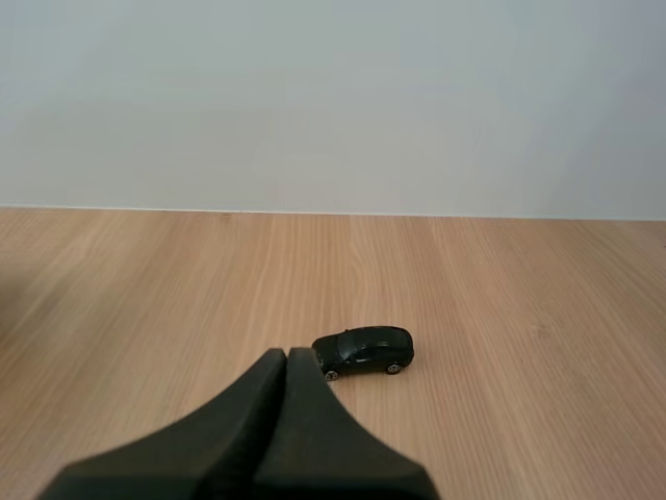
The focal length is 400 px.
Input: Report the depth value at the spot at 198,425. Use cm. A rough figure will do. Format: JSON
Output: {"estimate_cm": 7}
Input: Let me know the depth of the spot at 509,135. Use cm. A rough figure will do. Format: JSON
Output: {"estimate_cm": 38}
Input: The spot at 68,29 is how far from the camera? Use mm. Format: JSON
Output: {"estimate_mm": 326}
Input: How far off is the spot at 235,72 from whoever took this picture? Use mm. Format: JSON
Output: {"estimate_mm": 346}
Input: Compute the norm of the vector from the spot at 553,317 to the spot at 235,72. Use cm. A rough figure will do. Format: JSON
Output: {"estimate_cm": 33}
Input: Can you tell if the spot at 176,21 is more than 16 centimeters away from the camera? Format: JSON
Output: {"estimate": true}
